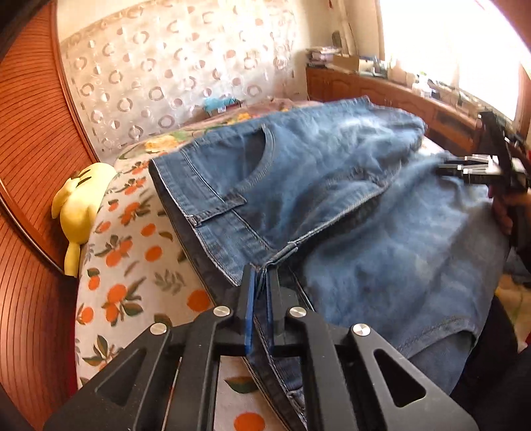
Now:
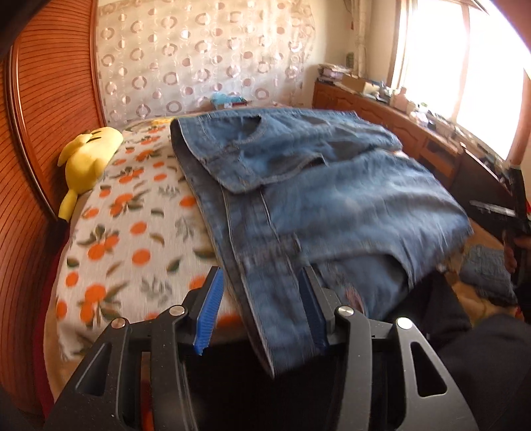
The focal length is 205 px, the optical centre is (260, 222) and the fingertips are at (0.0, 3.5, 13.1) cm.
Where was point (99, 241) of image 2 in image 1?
[106, 359]
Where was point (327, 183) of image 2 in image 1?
[375, 227]
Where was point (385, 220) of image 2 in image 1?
[452, 274]
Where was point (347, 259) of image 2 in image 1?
[418, 355]
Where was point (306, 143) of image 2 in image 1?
[334, 162]
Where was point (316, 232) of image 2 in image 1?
[386, 333]
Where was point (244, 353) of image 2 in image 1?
out of view
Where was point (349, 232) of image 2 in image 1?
[421, 315]
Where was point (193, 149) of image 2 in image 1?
[179, 200]
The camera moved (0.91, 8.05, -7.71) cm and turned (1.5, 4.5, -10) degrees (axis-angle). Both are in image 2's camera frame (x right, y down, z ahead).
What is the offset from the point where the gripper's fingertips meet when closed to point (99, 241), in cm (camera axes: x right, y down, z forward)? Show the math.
Match in image 1: (106, 359)
Lens distortion: too large to triangulate
Depth ~ 17.5 cm
Right of the camera ~ -17.9 cm
Down from the camera ~ 2.1 cm
Offset = (right, down, depth) - fingertips = (-17.9, 2.1, 17.5) - (0.0, 3.5, 13.1) = (-17.9, -1.4, 4.4) cm
Would closing now pinch that exact spot? no
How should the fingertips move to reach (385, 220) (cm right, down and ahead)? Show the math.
Match in image 1: (452, 274)
Lens distortion: too large to triangulate
Depth ~ 20.2 cm
Right of the camera ~ 14.2 cm
Down from the camera ~ -0.2 cm
Offset = (right, down, depth) - fingertips = (14.2, -0.2, 20.2) - (0.0, 3.5, 13.1) = (14.2, -3.7, 7.1) cm
Would closing now pinch that exact spot? no
